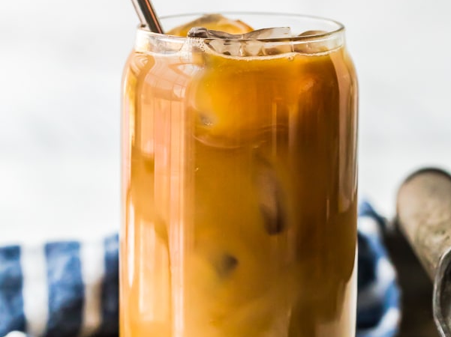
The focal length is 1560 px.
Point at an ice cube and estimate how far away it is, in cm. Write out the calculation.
Location: (242, 41)
Edge pixels: (188, 37), (290, 43)
Apparent span = sqrt((290 - 188)^2 + (43 - 37)^2) = 102 px
Physical span: about 3.0 cm
Distance = focal length * physical span / apparent span = 1560 * 3.0 / 102 = 45.9 cm
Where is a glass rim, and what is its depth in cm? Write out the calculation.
Location: (275, 17)
Edge pixels: (137, 28), (344, 27)
Apparent span = sqrt((344 - 137)^2 + (28 - 27)^2) = 207 px
Physical span: about 6.6 cm
Distance = focal length * physical span / apparent span = 1560 * 6.6 / 207 = 49.7 cm
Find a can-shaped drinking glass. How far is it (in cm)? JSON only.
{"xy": [237, 231], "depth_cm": 47.0}
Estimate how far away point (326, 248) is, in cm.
48.4
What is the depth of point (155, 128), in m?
0.48
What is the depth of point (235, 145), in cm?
46.5
